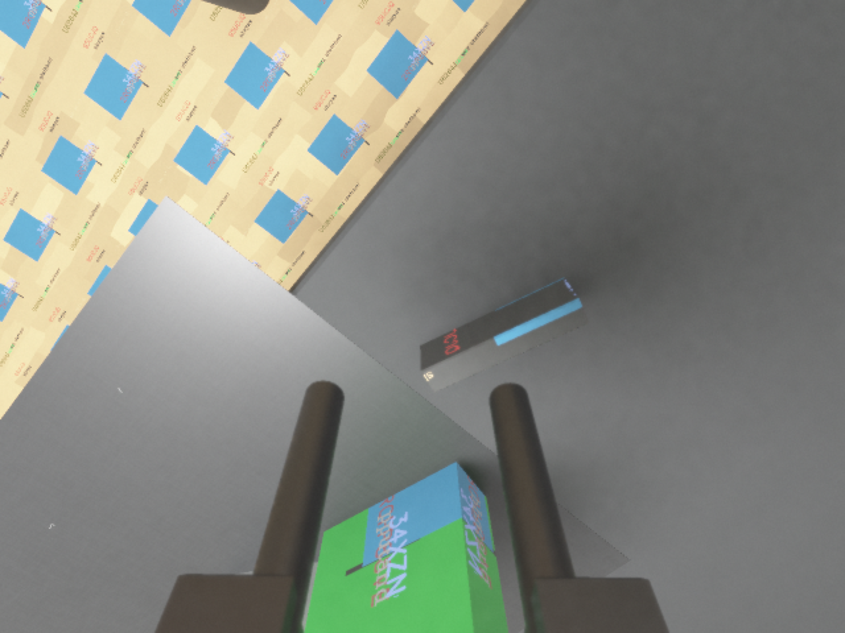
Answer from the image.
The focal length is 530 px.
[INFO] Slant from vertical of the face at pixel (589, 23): 90°
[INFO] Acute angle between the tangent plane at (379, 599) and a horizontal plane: 90°
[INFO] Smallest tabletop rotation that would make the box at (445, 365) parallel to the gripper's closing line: 29°
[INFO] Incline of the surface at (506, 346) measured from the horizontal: 0°
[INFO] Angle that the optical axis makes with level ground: 65°
